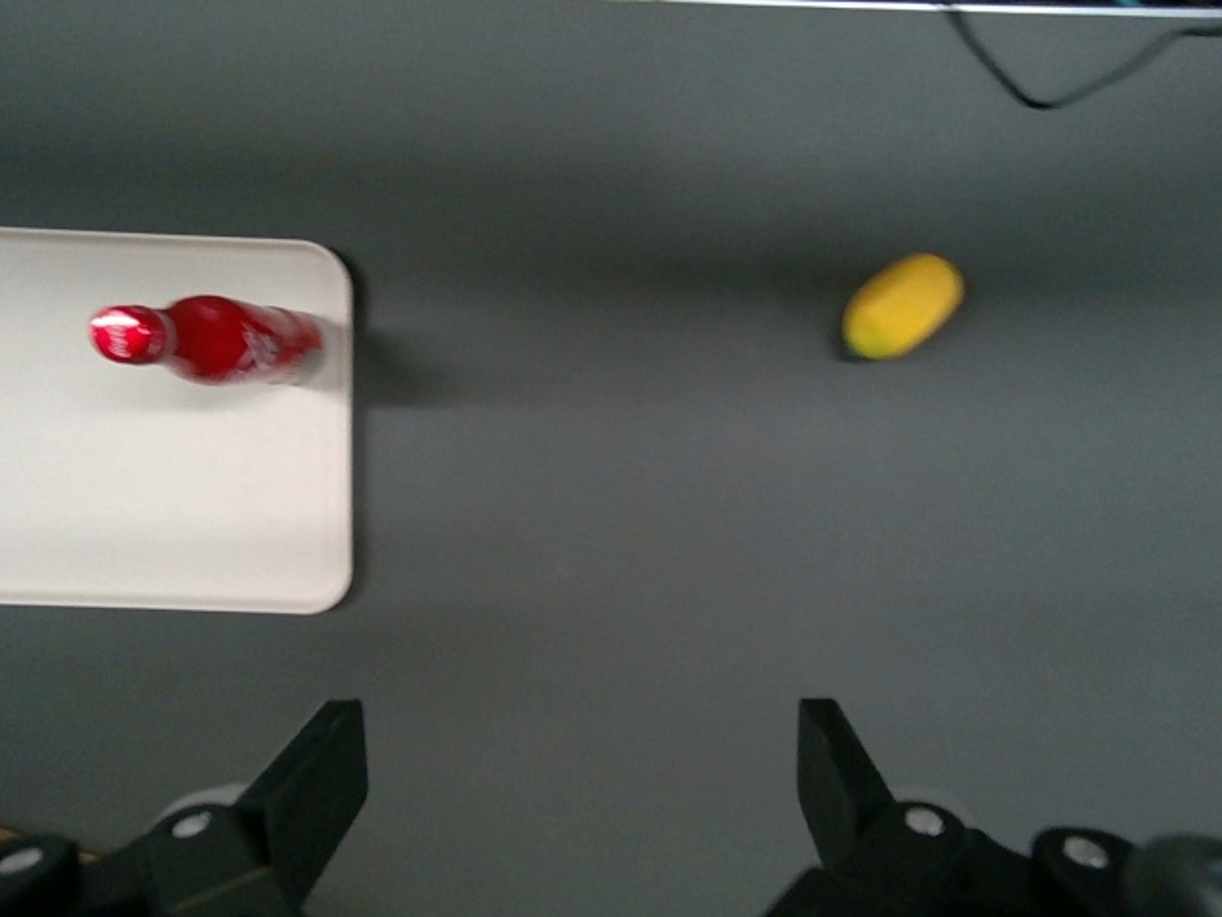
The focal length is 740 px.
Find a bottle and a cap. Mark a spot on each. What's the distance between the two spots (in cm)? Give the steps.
Bottle: at (214, 339), depth: about 39.8 cm
Cap: at (128, 333), depth: about 34.5 cm
Difference across the image: about 1.3 cm
Depth difference = 39.8 - 34.5 = 5.3 cm
Distance = sqrt(difference across the image^2 + depth difference^2) = sqrt(1.3^2 + 5.3^2) = 5.5 cm
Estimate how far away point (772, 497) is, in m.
0.55
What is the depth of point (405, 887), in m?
0.57
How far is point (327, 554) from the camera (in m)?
0.54
